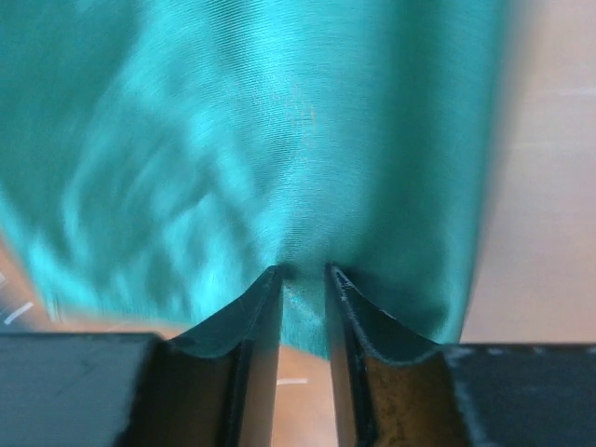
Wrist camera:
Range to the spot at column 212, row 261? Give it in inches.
around 6.6 in
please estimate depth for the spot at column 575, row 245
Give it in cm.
around 11.8 cm
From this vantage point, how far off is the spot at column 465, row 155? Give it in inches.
around 4.6 in
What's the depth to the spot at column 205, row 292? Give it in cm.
around 17.6 cm
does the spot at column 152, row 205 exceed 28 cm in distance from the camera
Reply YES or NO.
NO
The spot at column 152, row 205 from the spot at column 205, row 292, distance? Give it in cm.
around 4.8 cm
